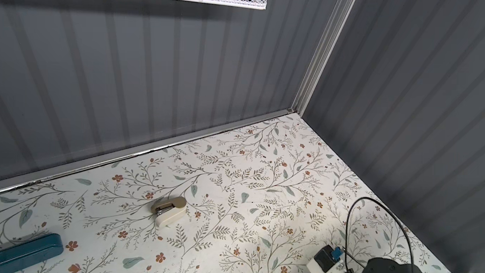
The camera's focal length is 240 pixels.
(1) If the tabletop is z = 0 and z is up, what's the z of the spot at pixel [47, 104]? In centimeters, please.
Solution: It's 12.2 cm up.
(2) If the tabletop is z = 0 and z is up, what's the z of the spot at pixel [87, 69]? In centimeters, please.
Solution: Its height is 18.0 cm.
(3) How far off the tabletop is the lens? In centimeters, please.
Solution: The camera is at 47.4 cm.
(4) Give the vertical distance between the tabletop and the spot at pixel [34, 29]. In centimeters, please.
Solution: Its height is 24.2 cm.
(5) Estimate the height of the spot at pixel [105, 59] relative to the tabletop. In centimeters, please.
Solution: Its height is 19.7 cm.
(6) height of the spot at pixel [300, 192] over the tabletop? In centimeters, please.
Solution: Its height is 0.0 cm.
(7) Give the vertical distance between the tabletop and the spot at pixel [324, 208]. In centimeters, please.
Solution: Its height is 0.0 cm.
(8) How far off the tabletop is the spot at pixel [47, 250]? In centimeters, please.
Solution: Its height is 2.3 cm.
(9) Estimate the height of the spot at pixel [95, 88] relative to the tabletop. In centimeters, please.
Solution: It's 14.4 cm up.
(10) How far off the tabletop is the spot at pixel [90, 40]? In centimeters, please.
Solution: It's 22.8 cm up.
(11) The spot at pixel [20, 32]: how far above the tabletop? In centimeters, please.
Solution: Its height is 23.8 cm.
